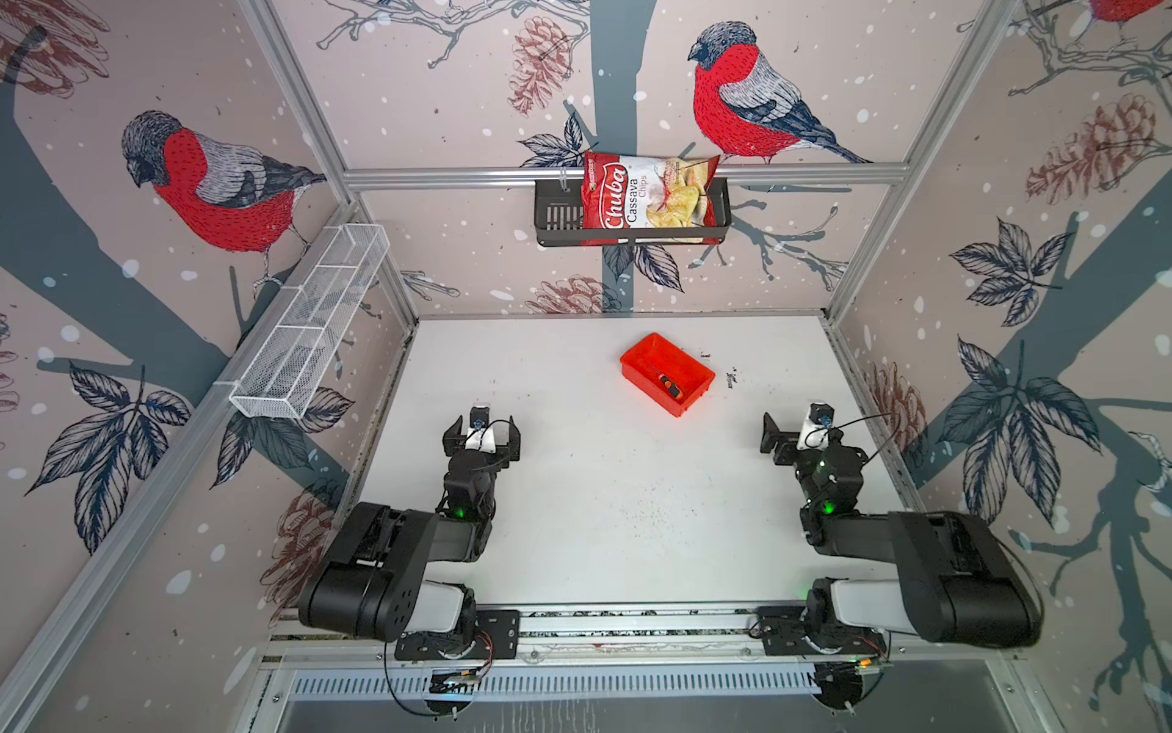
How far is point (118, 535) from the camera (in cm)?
50.1
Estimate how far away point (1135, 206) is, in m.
0.55
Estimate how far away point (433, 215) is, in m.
1.03
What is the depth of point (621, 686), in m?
0.71
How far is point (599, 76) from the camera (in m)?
0.84
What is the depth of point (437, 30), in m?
0.77
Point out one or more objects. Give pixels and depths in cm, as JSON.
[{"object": "red cassava chips bag", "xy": [621, 190], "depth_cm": 89.0}, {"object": "white wire mesh shelf", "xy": [281, 382], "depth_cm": 70.7}]
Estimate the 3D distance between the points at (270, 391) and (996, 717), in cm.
124.1
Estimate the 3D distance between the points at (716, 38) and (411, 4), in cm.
52.8
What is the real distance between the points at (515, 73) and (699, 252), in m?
0.59
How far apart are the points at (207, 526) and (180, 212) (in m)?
0.45
